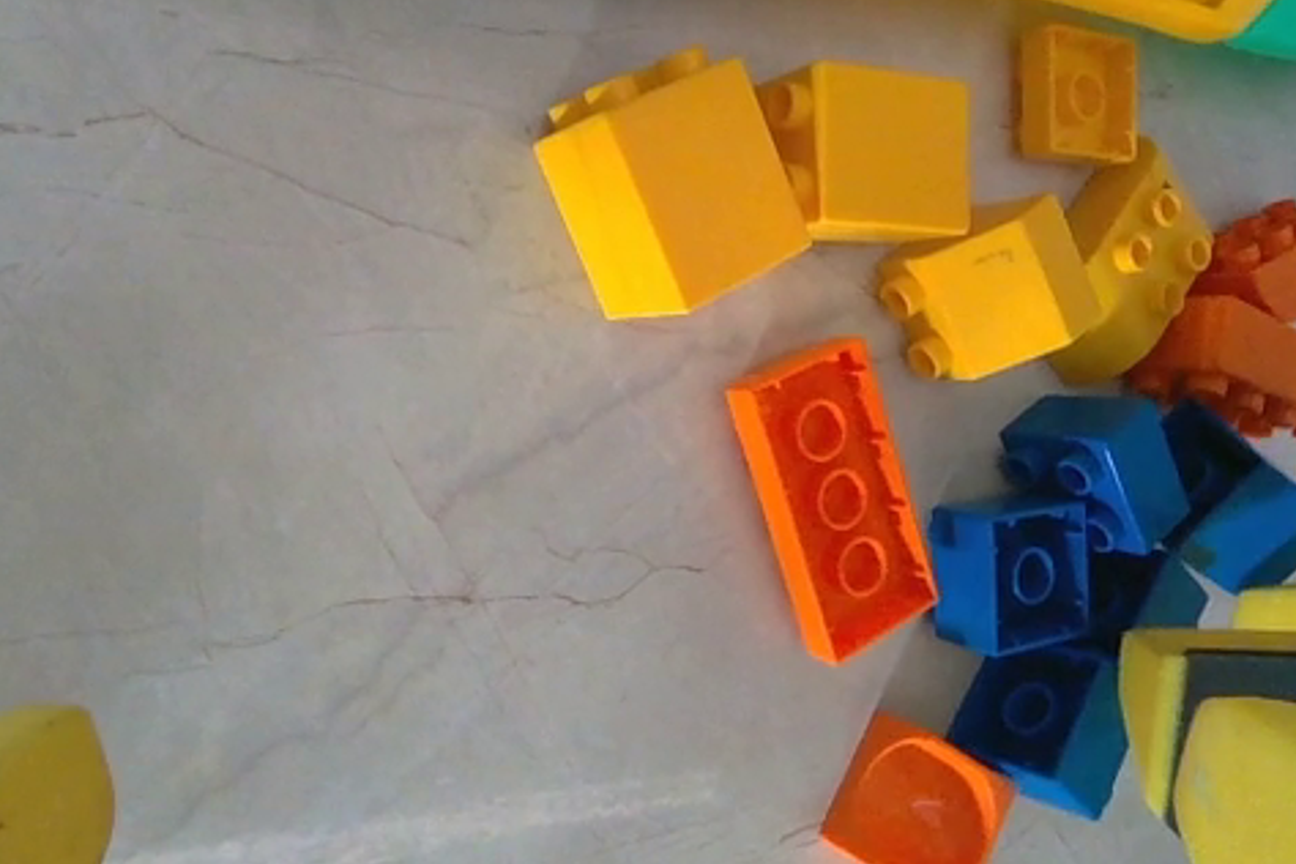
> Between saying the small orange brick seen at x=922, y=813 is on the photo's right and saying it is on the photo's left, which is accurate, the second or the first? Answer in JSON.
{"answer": "the first"}
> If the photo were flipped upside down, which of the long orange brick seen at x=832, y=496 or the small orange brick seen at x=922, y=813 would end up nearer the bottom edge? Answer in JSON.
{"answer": "the long orange brick"}
